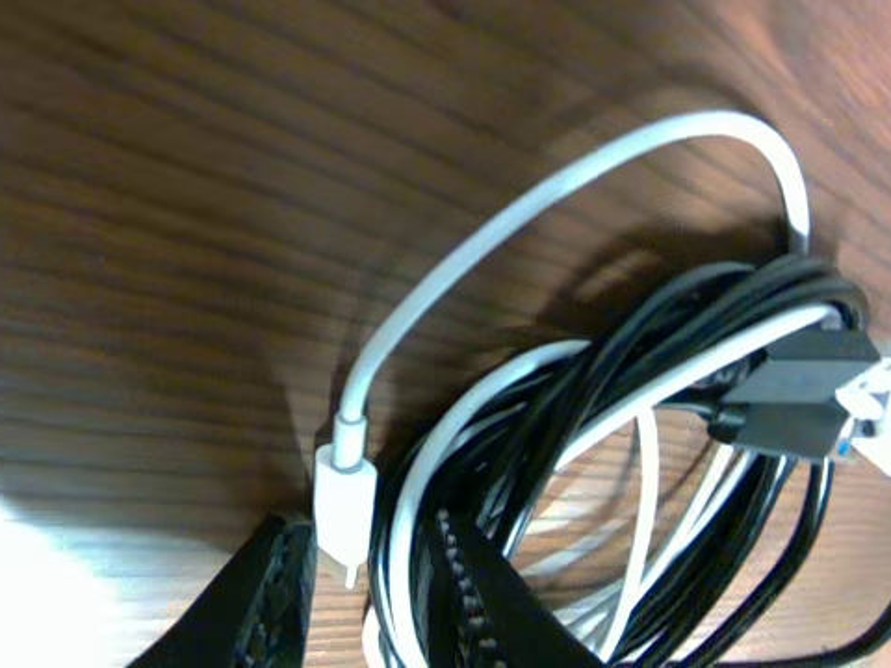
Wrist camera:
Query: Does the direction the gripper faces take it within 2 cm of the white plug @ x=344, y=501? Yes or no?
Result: yes
